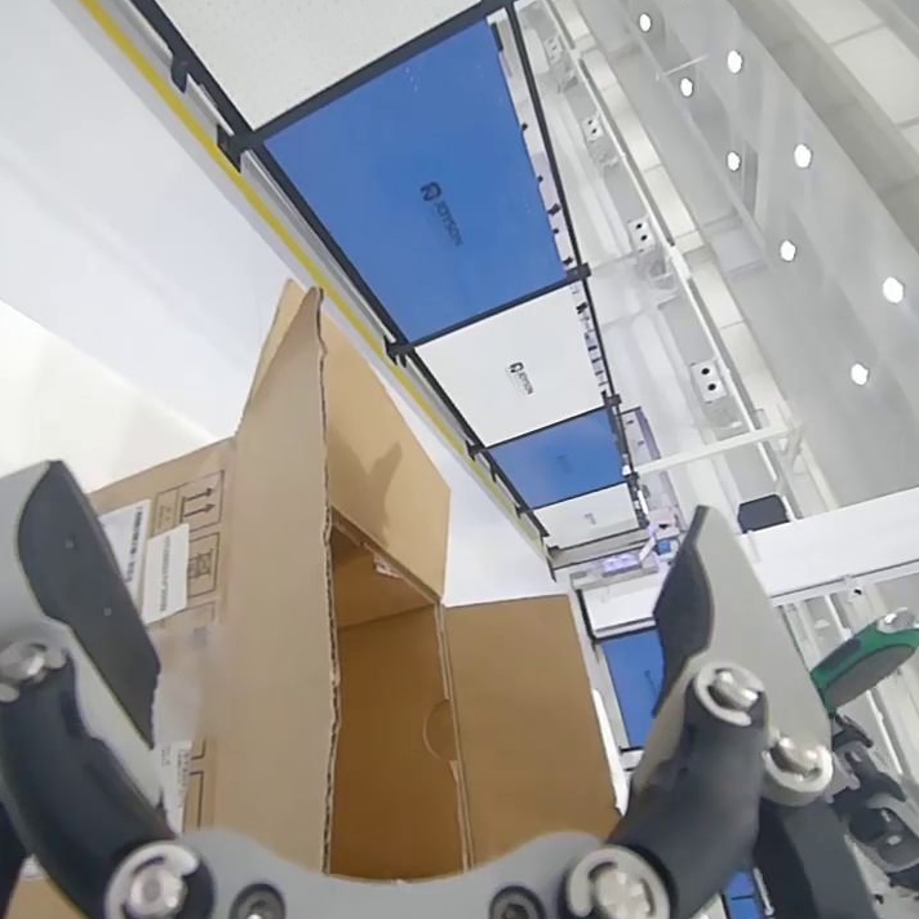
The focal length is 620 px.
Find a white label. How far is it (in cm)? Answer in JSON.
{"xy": [167, 554], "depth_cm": 33.0}
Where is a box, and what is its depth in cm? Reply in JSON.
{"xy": [378, 729], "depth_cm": 54.6}
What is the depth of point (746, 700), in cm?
7.9
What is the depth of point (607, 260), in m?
6.57
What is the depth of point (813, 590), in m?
5.47
